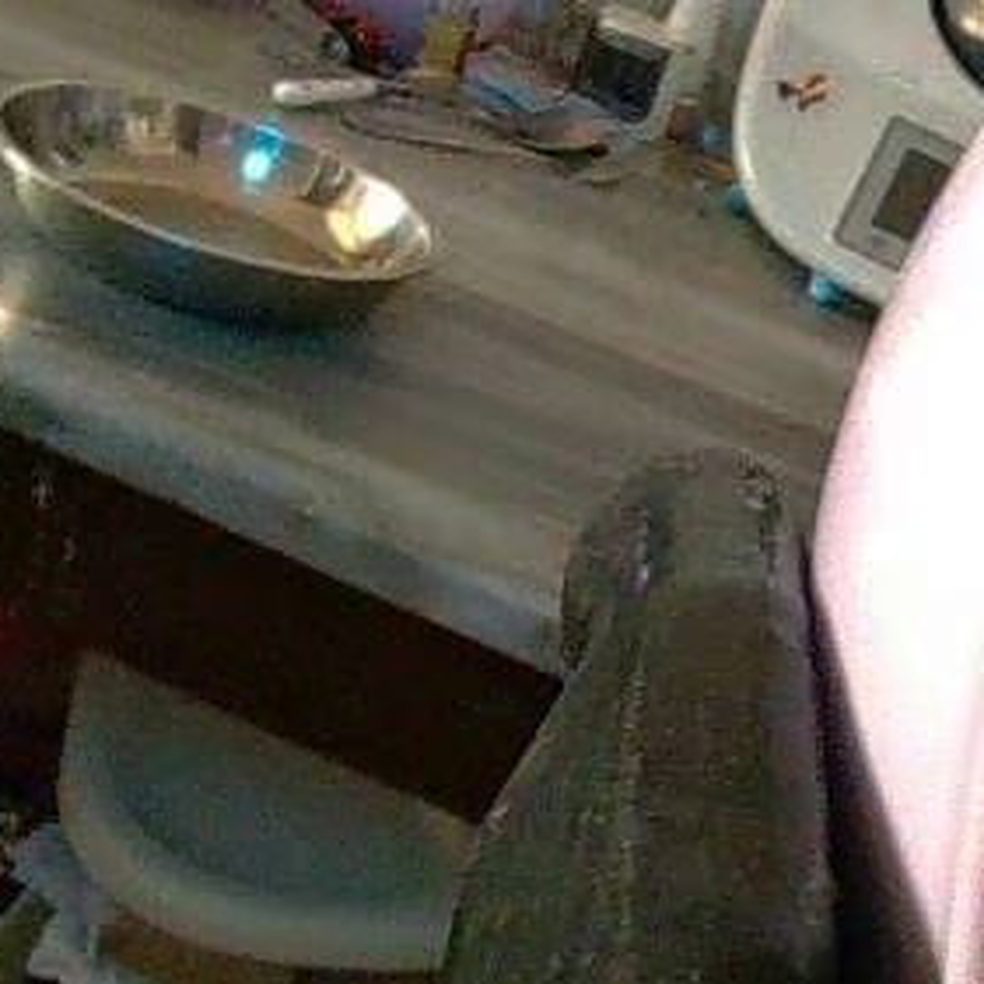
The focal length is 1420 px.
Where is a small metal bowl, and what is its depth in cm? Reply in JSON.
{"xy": [194, 204], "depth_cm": 48.4}
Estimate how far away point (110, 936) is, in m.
0.790
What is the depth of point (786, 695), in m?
0.068
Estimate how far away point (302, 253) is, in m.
0.487
